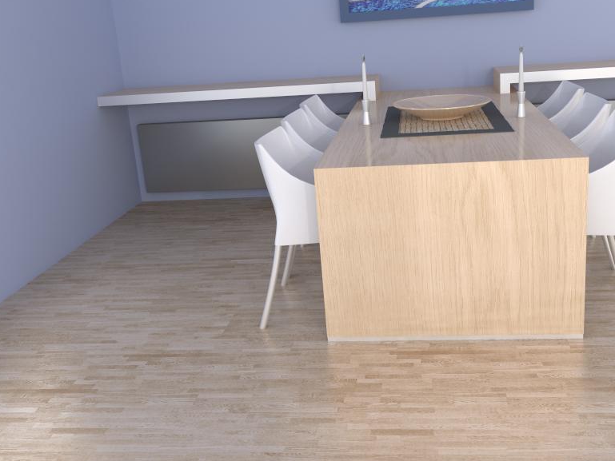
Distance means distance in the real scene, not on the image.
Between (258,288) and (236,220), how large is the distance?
126 cm

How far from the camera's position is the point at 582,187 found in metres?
2.53

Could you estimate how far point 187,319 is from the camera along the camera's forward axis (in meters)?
3.21

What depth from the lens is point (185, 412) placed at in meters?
2.47

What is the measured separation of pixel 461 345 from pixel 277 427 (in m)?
0.84

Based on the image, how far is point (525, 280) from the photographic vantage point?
2.68 meters

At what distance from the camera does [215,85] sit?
488 cm

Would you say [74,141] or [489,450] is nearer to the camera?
[489,450]

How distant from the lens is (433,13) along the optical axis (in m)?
4.57

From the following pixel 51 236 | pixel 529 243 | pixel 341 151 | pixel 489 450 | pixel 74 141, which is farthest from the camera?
pixel 74 141

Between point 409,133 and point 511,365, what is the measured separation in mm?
1175

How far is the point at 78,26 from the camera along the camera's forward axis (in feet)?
14.7

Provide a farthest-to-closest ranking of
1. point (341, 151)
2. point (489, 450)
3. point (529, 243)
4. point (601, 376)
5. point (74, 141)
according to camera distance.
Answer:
point (74, 141)
point (341, 151)
point (529, 243)
point (601, 376)
point (489, 450)

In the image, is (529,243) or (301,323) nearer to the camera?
(529,243)

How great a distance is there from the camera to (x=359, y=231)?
2.72 m

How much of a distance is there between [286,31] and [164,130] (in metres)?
1.12

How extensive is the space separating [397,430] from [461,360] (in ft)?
1.65

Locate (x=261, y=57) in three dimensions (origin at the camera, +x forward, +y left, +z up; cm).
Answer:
(490, 32, 120)

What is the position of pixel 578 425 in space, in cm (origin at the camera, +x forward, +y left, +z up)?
(218, -84, -61)

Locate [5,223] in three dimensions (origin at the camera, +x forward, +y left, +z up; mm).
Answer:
(3667, 1529, 38)

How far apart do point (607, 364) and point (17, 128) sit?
3070 millimetres

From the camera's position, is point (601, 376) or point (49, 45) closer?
point (601, 376)

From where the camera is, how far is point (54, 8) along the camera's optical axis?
419cm
